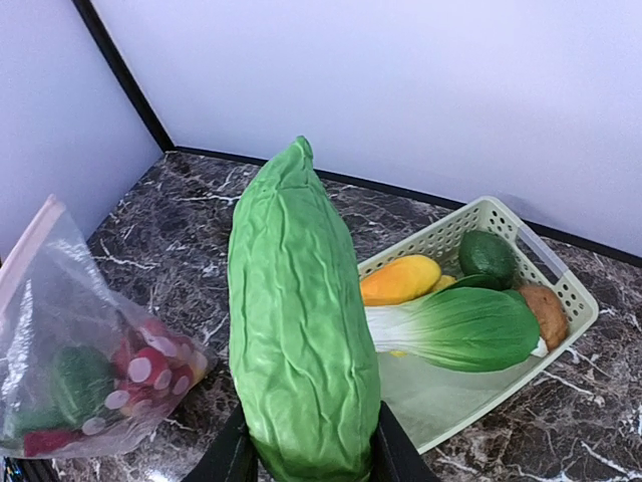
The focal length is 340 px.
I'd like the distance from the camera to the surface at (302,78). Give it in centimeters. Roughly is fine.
50 centimeters
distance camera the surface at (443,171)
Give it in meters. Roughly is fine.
0.50 meters
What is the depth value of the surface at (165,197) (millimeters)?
711 millimeters
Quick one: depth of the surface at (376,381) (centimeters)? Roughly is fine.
8 centimeters
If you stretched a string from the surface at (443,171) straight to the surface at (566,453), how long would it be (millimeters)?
428 millimeters
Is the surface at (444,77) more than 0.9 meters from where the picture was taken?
nope
